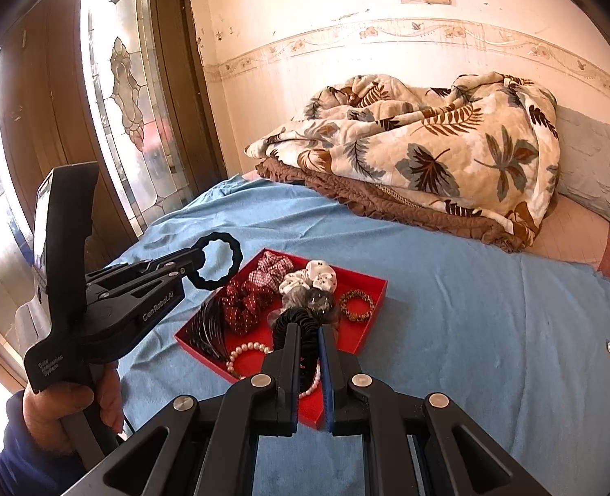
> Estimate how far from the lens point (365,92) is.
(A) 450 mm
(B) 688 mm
B
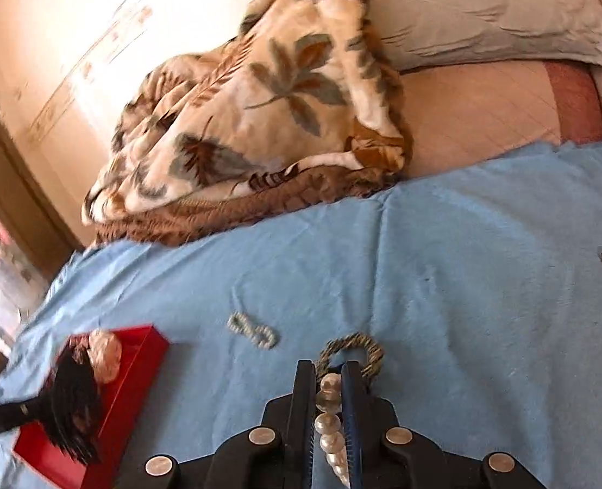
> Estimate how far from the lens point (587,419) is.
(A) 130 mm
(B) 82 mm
A
